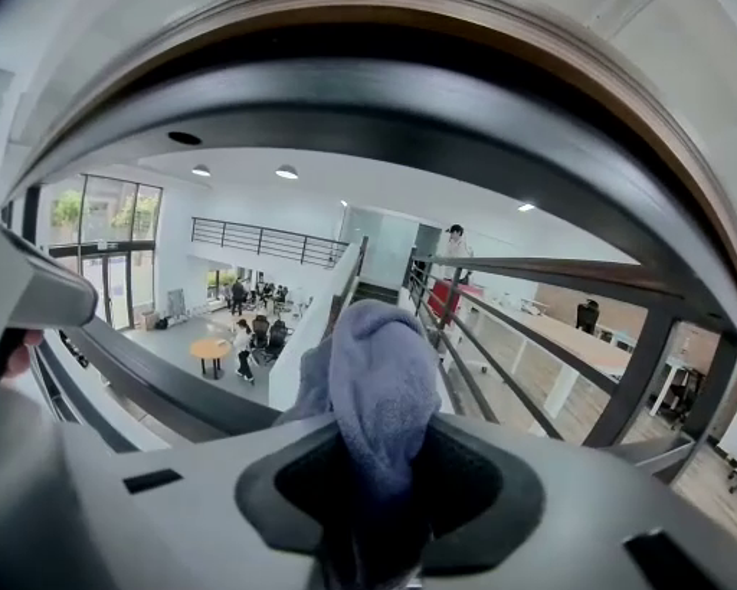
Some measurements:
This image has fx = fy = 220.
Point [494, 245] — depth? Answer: approximately 5.715 m
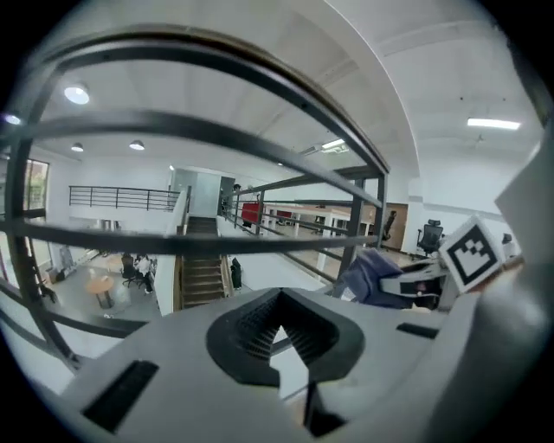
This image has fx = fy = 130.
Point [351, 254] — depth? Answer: approximately 0.742 m
